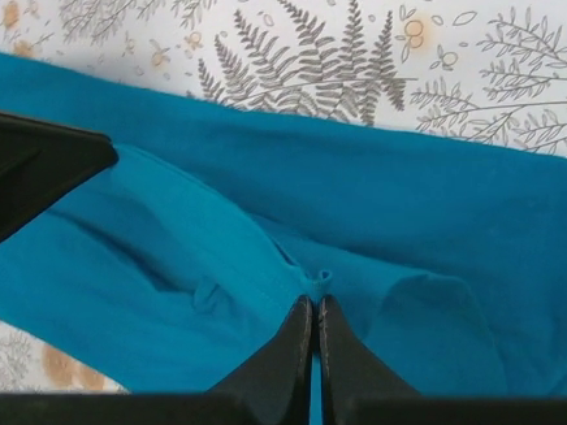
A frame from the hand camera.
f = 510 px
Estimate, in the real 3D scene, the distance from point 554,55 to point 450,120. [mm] 51 millimetres
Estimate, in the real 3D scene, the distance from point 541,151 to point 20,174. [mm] 236 millimetres
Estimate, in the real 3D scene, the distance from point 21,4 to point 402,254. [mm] 358 millimetres
